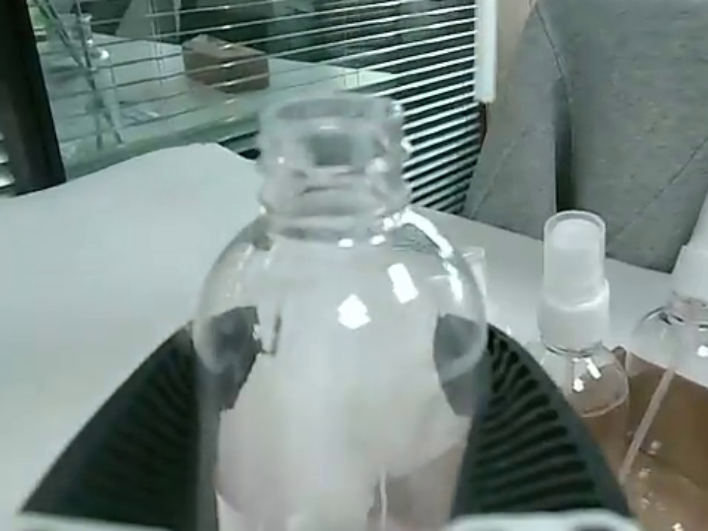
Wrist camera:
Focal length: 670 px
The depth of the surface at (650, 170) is 46.6 cm.
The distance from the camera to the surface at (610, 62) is 46.2 cm.
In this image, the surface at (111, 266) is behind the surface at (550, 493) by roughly 47.3 cm.
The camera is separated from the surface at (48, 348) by 44.3 cm.
